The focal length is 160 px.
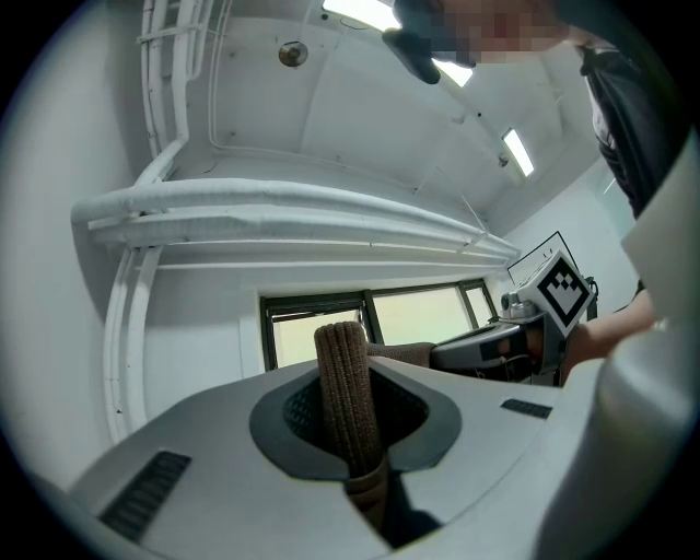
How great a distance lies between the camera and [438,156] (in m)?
1.807

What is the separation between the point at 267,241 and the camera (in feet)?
3.236

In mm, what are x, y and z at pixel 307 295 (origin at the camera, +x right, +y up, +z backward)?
(-344, -142, -1345)

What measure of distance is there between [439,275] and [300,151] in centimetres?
205.3

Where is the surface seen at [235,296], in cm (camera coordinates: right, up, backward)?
(-69.3, -11.1, -89.1)

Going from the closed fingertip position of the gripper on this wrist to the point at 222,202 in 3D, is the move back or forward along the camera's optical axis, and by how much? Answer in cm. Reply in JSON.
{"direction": "forward", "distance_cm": 47.3}

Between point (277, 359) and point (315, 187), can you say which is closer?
point (315, 187)

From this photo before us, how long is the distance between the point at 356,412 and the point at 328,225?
96.0cm

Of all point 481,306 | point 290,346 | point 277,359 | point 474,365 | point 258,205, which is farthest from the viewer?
point 481,306

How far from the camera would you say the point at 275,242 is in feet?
3.328

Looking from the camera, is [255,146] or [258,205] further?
[255,146]

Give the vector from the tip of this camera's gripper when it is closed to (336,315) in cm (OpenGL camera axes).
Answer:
(-12.1, -27.0, -131.8)

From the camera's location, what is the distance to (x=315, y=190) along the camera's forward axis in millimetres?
726

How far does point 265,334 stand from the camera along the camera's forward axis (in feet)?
3.581

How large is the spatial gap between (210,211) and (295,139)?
133.9 centimetres

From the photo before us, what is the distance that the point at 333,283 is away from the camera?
1222mm

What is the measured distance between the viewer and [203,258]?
89.4 centimetres

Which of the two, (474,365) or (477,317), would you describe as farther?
(477,317)

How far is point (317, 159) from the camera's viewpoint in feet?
4.942

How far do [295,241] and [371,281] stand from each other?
66.8cm

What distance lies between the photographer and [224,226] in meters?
0.703

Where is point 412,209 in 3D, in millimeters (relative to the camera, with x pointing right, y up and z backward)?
(414, 453, -988)

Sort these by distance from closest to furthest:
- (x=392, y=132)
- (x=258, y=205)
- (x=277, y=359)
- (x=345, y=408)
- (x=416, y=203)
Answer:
(x=345, y=408) → (x=258, y=205) → (x=277, y=359) → (x=392, y=132) → (x=416, y=203)

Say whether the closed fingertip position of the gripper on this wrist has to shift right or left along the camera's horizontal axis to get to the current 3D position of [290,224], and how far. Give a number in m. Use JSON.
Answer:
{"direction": "left", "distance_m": 0.331}

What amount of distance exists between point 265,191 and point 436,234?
135.0 centimetres

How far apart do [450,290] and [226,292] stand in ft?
8.376

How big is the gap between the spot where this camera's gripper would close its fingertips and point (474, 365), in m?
0.119
